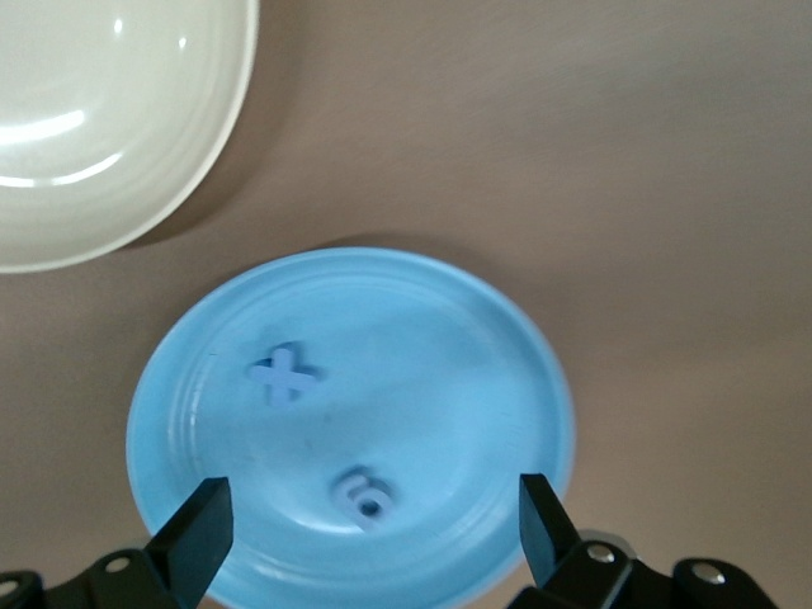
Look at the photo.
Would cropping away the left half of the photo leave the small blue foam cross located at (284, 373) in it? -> No.
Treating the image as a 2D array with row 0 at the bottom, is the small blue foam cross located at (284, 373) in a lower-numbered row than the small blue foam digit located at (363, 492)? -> No.
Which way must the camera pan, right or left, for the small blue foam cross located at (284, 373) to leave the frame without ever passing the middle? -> Right.
